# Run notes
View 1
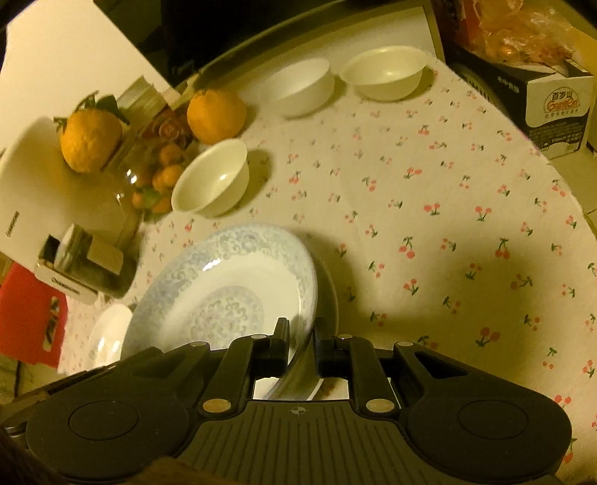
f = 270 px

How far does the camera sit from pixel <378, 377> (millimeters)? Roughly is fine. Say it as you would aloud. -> sixty-eight millimetres
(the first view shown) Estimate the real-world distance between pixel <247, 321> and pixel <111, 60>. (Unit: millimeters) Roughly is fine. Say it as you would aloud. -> five hundred sixty-seven millimetres
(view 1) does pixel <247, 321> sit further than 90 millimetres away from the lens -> yes
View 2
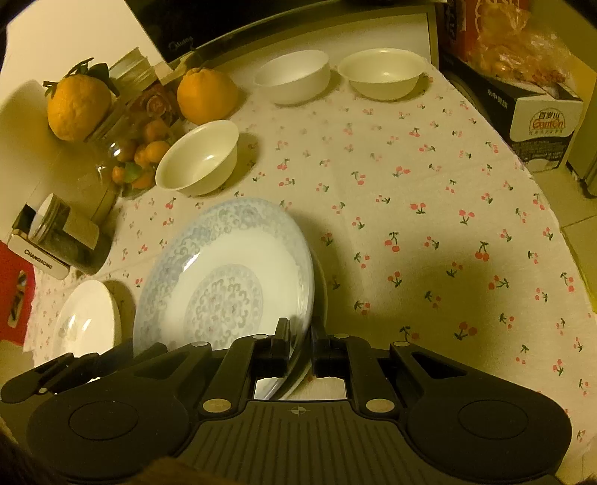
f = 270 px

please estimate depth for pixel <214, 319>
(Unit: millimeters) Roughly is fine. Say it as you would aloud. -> one hundred ninety-four millimetres
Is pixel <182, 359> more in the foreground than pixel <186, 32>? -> yes
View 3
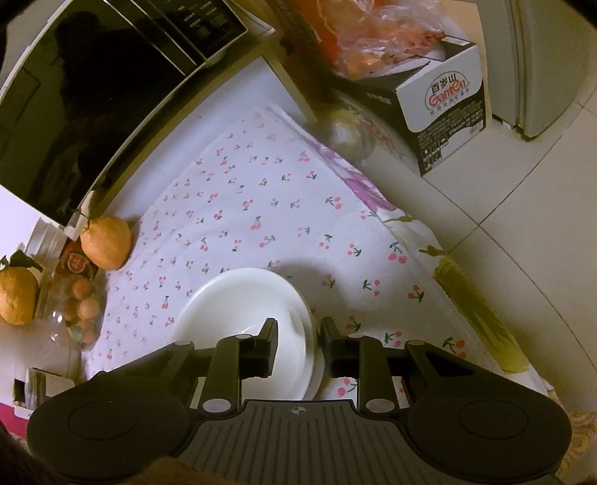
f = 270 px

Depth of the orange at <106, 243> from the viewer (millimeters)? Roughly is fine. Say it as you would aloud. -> three hundred sixty-five millimetres
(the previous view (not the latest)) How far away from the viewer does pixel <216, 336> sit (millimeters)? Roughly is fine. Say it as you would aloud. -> one hundred eighty-seven millimetres
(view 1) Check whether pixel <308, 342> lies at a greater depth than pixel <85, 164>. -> no
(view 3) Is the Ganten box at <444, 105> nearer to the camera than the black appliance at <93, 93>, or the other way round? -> the black appliance
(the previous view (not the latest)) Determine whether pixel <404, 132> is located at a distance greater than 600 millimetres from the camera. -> no
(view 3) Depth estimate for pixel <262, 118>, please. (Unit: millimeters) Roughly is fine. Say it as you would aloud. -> three hundred sixty-two millimetres
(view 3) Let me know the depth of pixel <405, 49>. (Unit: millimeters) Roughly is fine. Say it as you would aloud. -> three hundred sixty-seven millimetres
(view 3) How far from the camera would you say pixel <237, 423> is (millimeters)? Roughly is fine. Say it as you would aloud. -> fifty-one millimetres
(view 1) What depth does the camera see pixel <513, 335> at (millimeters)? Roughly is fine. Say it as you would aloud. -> one hundred thirty-four millimetres
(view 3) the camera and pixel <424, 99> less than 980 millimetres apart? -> yes
